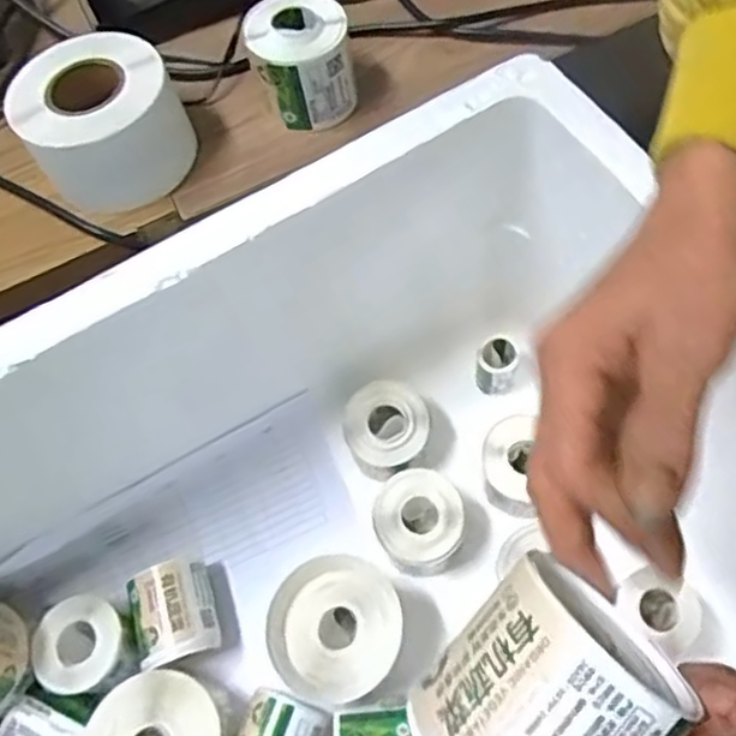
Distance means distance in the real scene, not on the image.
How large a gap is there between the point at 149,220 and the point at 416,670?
0.37 meters

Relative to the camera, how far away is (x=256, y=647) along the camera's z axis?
0.60 metres

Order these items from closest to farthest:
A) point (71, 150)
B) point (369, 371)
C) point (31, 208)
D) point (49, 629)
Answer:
point (71, 150) < point (31, 208) < point (49, 629) < point (369, 371)

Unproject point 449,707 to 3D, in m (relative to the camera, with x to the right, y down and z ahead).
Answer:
(0.024, 0.095, 0.236)

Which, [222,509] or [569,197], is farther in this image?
[222,509]

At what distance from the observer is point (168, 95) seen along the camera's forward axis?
430 millimetres

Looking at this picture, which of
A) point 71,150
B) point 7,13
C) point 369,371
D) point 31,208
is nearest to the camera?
point 71,150

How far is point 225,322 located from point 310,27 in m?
0.18

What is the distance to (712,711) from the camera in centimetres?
24.2

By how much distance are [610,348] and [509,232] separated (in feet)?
1.07

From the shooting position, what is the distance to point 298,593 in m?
0.56

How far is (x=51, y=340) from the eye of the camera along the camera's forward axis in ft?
1.32

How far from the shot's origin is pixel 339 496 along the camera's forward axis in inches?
26.05

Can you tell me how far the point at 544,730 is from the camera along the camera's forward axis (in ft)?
0.72

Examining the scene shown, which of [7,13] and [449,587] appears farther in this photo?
[449,587]

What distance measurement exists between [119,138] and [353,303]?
0.21 meters

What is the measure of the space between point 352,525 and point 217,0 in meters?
0.41

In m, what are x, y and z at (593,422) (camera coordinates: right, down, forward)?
(0.074, 0.017, 0.251)

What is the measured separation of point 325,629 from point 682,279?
1.317 ft

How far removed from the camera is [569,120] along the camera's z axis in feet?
1.43

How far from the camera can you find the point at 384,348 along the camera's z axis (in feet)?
2.10

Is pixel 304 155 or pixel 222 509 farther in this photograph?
pixel 222 509

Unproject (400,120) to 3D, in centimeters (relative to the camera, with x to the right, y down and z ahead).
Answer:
(1.9, -14.4, 43.4)
